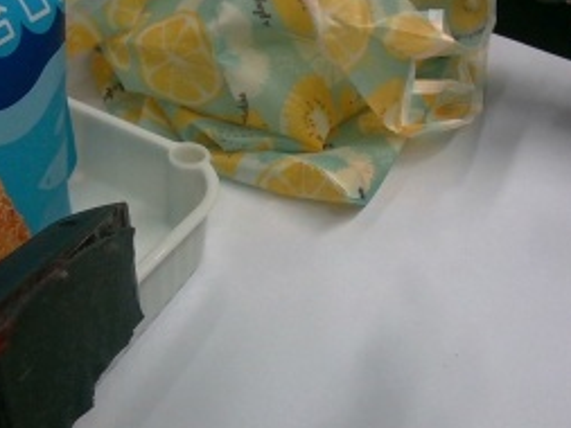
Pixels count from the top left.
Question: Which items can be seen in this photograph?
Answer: A fruit-patterned plastic bag, a white plastic tray, part of a blue package and a dark gripper finger are visible.

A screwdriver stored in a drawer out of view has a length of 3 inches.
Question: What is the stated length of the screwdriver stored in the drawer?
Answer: 3 inches

Question: What's the range from the camera to the point at (506, 125) in inches?
Answer: 13.1

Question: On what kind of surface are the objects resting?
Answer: A smooth white surface

Question: What is the distance between the camera and the lemon bag at (296, 41) in inches?
Answer: 9.1

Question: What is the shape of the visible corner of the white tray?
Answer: The visible corner of the tray is rounded.

